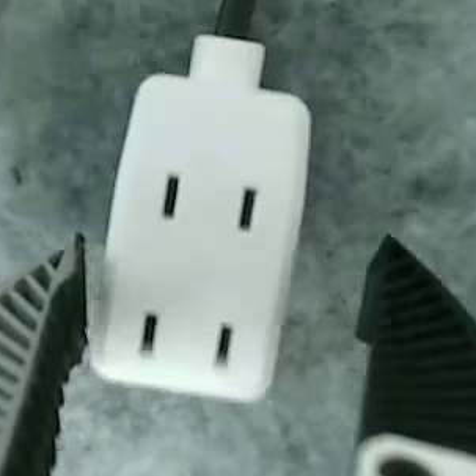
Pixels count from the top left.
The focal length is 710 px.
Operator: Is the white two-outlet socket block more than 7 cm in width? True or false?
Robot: false
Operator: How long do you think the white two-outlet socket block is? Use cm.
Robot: 5.6 cm
